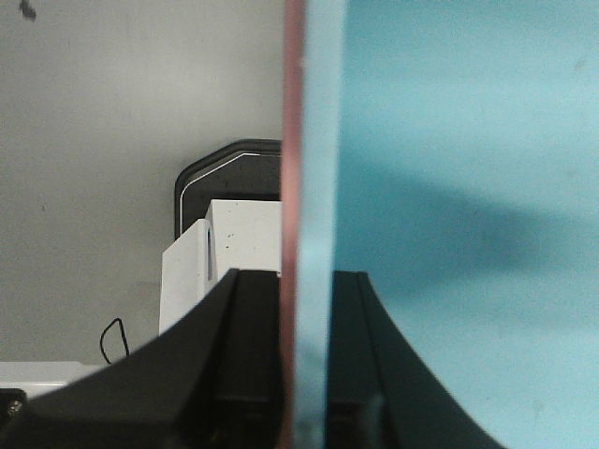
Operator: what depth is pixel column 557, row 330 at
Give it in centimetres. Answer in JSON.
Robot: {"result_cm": 18.4}
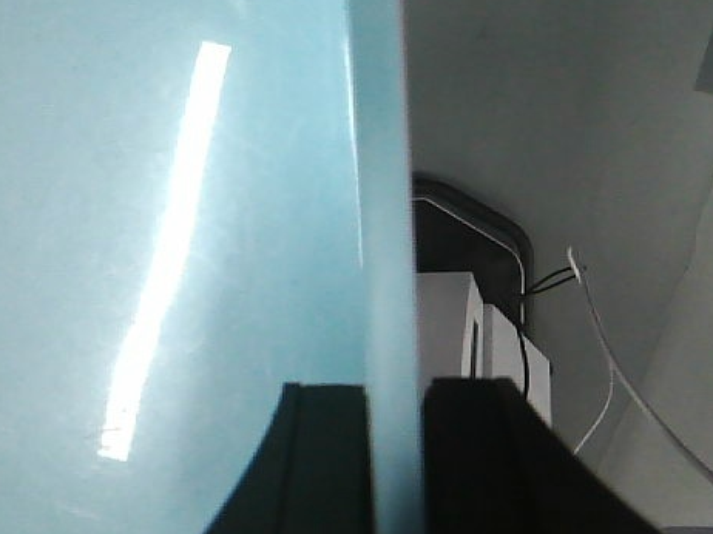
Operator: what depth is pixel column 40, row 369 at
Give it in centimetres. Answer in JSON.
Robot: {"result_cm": 18.5}
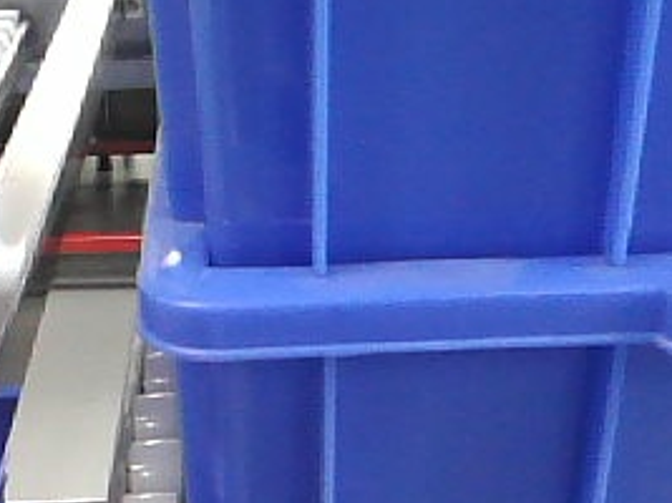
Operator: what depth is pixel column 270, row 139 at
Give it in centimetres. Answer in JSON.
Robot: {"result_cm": 27.5}
